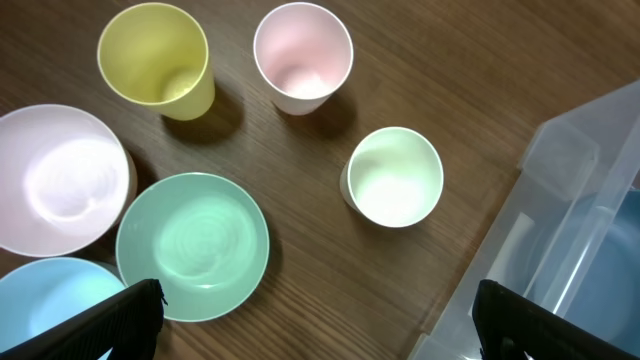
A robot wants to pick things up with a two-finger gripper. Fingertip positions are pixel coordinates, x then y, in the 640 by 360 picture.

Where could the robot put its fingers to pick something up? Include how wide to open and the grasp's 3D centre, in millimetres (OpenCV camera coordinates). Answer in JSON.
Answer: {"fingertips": [[190, 216], [211, 156]], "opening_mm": 58, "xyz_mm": [-108, 5, 295]}

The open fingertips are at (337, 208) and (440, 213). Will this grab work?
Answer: Yes

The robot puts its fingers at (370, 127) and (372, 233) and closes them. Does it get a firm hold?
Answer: Yes

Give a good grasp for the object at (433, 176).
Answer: [[370, 128], [400, 231]]

